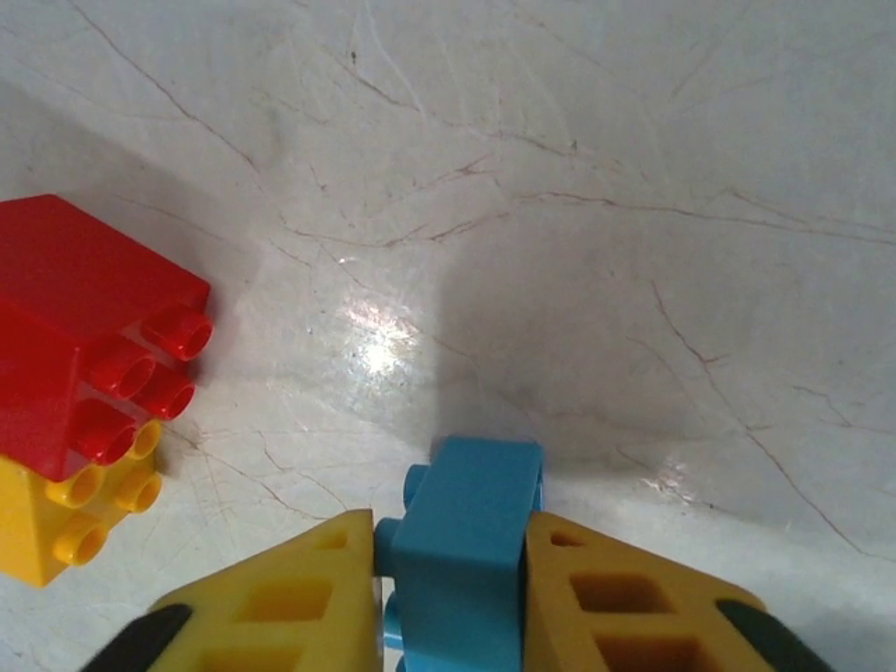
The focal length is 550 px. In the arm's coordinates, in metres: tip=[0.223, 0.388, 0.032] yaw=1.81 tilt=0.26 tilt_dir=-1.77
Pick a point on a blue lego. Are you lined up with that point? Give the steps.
Blue lego: at (469, 511)
Where the gripper would land: (450, 545)
Gap right in the image ≈ 0.003 m
Gap up in the image ≈ 0.009 m
Image right, in the arm's axes = (cos(yaw), sin(yaw)) = (cos(1.81), sin(1.81)) = (-0.237, 0.972)
Image up, in the arm's axes = (-sin(yaw), cos(yaw)) = (-0.972, -0.237)
Move = gap right * image right + gap up * image up = 0.003 * (-0.237, 0.972) + 0.009 * (-0.972, -0.237) = (-0.009, 0.001) m
Goal = tip + move = (0.223, 0.388) + (-0.009, 0.001) = (0.214, 0.389) m
Distance to move = sqrt((-0.009)^2 + 0.001^2) = 0.009 m
Lined up (within 0.02 m)? 0.009 < 0.02, so yes
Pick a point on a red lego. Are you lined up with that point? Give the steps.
Red lego: at (79, 315)
Where the gripper would land: (450, 545)
Gap right in the image ≈ -0.058 m
Gap up in the image ≈ 0.040 m
Image right, in the arm's axes = (cos(yaw), sin(yaw)) = (cos(1.81), sin(1.81)) = (-0.237, 0.972)
Image up, in the arm's axes = (-sin(yaw), cos(yaw)) = (-0.972, -0.237)
Move = gap right * image right + gap up * image up = -0.058 * (-0.237, 0.972) + 0.040 * (-0.972, -0.237) = (-0.025, -0.066) m
Goal = tip + move = (0.223, 0.388) + (-0.025, -0.066) = (0.198, 0.322) m
Distance to move = sqrt((-0.025)^2 + (-0.066)^2) = 0.071 m
Lined up (within 0.02 m)? 0.071 >= 0.02, so no
